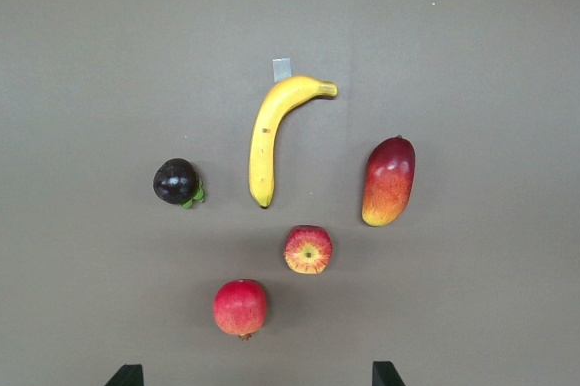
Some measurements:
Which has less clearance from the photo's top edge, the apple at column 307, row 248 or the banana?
The banana
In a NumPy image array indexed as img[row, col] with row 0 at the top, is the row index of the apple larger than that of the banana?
Yes
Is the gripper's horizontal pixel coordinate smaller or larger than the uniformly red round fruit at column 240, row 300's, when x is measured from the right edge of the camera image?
Smaller
